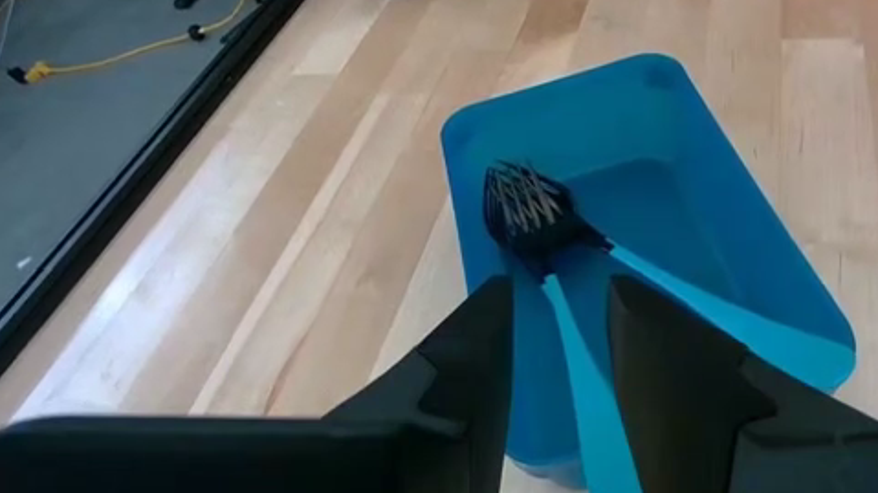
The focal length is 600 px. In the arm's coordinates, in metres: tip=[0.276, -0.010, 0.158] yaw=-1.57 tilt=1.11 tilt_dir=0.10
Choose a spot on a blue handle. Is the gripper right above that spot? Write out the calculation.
Blue handle: at (609, 466)
Where the gripper would land: (602, 480)
Offset right in the picture ≈ 0.002 m
Offset up in the picture ≈ 0.004 m
Picture right, in the arm's axes = (cos(yaw), sin(yaw)) = (cos(-1.57), sin(-1.57)) = (0.001, -1.000)
Picture up, in the arm's axes = (-sin(yaw), cos(yaw)) = (1.000, 0.001)
Move = offset right × picture right + offset up × picture up = 0.002 × (0.001, -1.000) + 0.004 × (1.000, 0.001) = (0.004, -0.002) m
New position = tip + move = (0.276, -0.010) + (0.004, -0.002) = (0.280, -0.012) m
Length of the move = √(0.004² + (-0.002)²) = 0.004 m
Lined up (within 0.02 m)? 0.004 < 0.02, so yes
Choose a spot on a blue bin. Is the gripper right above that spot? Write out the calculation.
Blue bin: at (613, 127)
Where the gripper would land: (602, 480)
Offset right in the picture ≈ 0.026 m
Offset up in the picture ≈ 0.194 m
Picture right, in the arm's axes = (cos(yaw), sin(yaw)) = (cos(-1.57), sin(-1.57)) = (0.001, -1.000)
Picture up, in the arm's axes = (-sin(yaw), cos(yaw)) = (1.000, 0.001)
Move = offset right × picture right + offset up × picture up = 0.026 × (0.001, -1.000) + 0.194 × (1.000, 0.001) = (0.194, -0.026) m
New position = tip + move = (0.276, -0.010) + (0.194, -0.026) = (0.470, -0.036) m
Length of the move = √(0.194² + (-0.026)²) = 0.196 m
Lined up (within 0.02 m)? 0.196 ≥ 0.02, so no
